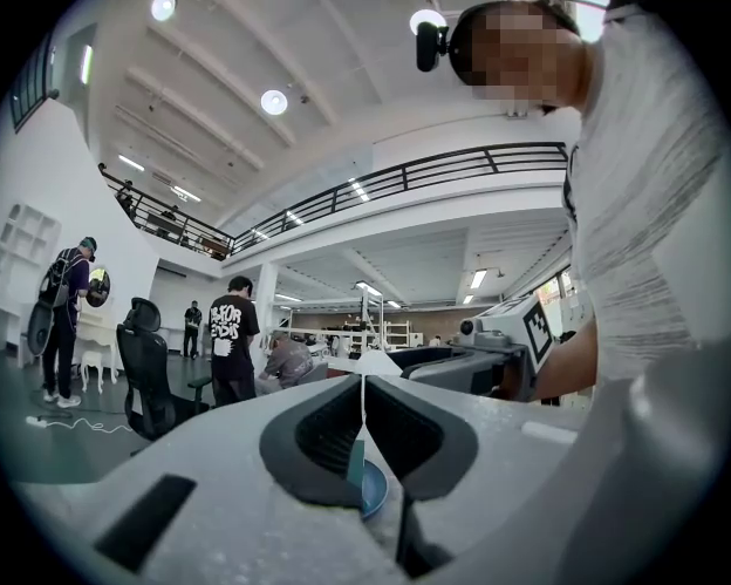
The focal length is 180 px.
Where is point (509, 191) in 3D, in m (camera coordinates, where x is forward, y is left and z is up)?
(1.529, -1.649, 1.145)

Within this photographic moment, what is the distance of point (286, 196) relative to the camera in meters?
5.332

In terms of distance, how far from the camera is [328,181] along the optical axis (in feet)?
16.578

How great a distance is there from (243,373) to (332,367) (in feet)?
3.764

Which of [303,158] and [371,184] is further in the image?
[303,158]

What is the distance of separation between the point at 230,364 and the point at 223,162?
691.5 centimetres

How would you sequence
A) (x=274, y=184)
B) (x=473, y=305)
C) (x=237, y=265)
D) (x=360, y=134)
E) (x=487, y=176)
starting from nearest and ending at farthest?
(x=487, y=176), (x=360, y=134), (x=237, y=265), (x=274, y=184), (x=473, y=305)

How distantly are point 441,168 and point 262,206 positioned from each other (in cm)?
608.5

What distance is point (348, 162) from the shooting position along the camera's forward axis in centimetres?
472.4

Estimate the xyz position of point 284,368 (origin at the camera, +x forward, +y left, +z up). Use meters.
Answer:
(1.714, 0.869, -0.822)

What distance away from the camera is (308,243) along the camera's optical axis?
9.137 ft

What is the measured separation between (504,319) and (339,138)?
5210mm

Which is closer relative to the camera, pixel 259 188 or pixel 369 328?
pixel 369 328

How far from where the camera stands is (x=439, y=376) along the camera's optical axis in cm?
11.7

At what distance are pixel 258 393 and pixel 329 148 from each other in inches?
203.02

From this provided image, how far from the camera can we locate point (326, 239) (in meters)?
2.611

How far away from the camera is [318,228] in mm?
2628

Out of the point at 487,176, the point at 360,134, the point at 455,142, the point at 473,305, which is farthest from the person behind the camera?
the point at 473,305

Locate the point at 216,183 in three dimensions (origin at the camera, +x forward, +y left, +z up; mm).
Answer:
(4827, 5685, 4143)

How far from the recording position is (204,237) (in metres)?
3.918

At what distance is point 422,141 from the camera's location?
2.611m

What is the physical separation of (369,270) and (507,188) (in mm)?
2925

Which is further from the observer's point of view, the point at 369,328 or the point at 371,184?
the point at 371,184
